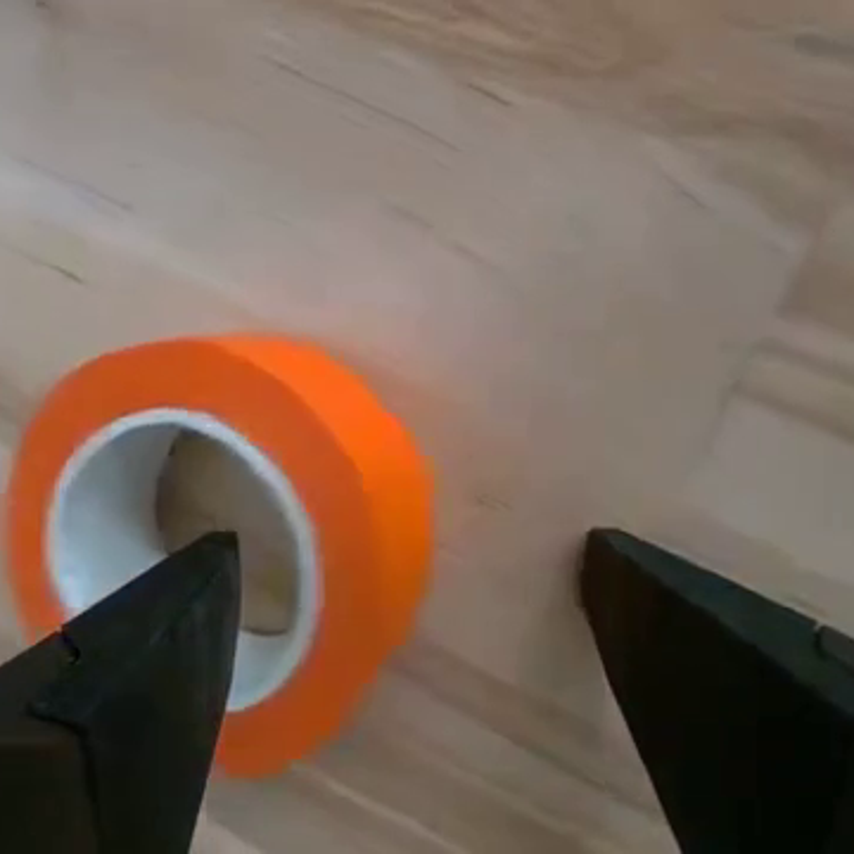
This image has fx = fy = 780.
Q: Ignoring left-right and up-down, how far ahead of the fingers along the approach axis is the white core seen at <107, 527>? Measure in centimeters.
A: around 1.9 cm
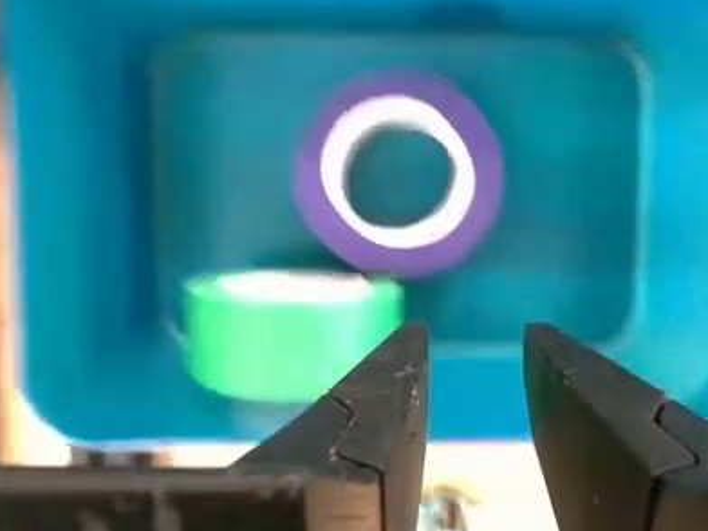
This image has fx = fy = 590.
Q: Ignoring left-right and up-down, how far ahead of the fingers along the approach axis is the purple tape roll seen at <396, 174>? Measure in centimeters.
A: around 10.5 cm
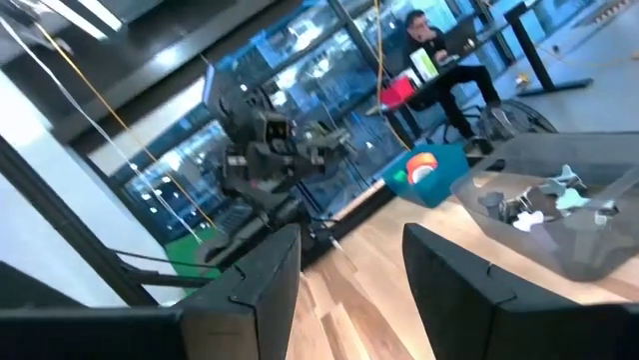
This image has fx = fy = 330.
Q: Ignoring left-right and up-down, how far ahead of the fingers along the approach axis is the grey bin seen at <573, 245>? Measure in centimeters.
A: around 17.6 cm
